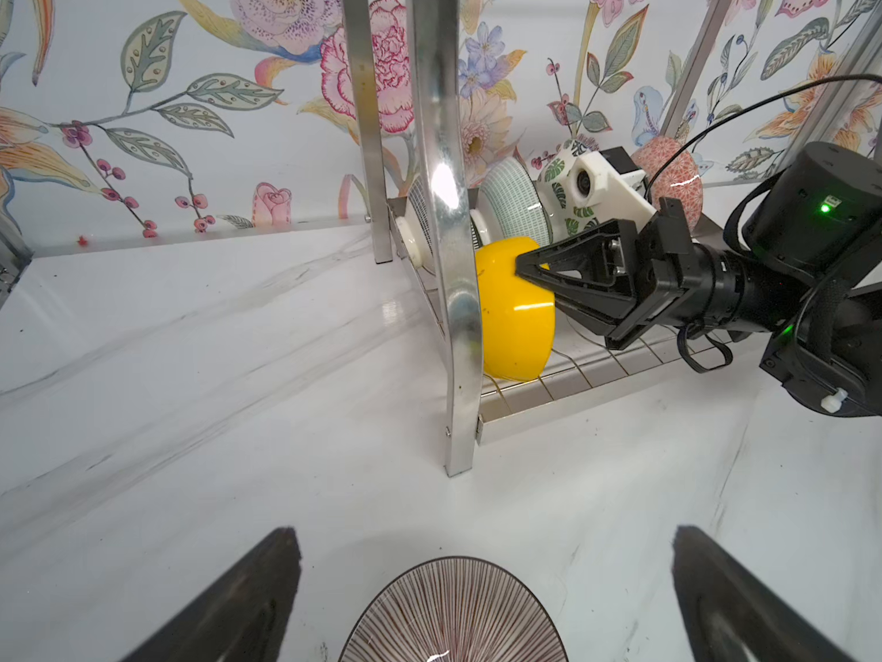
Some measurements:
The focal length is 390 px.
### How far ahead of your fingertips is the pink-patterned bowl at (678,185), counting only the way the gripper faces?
Around 37.5 centimeters.

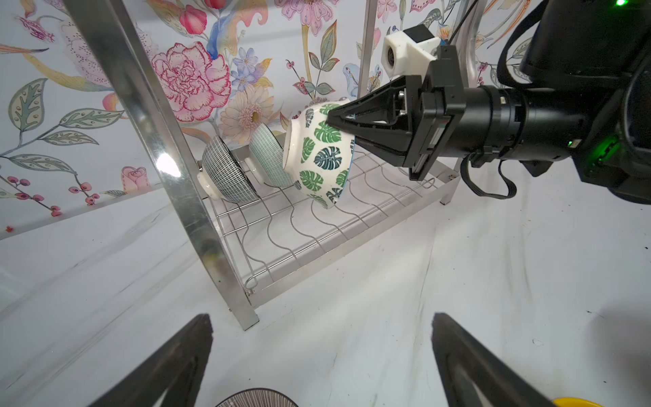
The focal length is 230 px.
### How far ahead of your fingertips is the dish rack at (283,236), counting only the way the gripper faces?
Around 25.4 centimeters.

